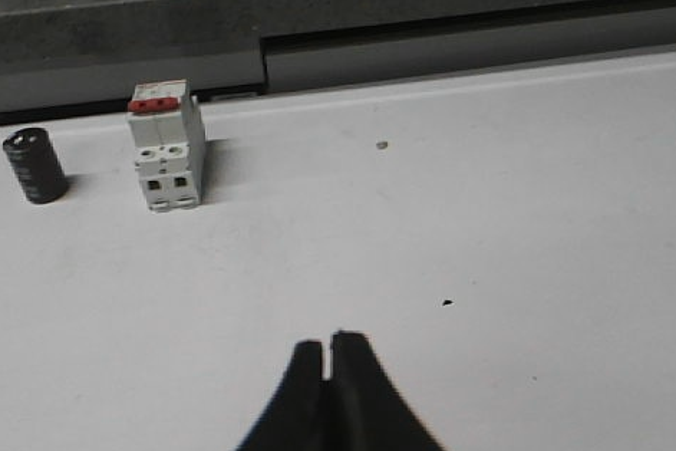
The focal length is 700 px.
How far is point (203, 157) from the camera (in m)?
0.513
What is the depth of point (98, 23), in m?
0.533
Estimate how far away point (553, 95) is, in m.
0.547
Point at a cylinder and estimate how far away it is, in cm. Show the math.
Location: (29, 150)
Edge pixels: (20, 129), (51, 201)
Apparent span = √((51 − 20)² + (201 − 129)²) = 78 px
True span ≈ 5.3 cm
Depth = focal length × true span / apparent span = 700 × 5.3 / 78 = 47.6 cm
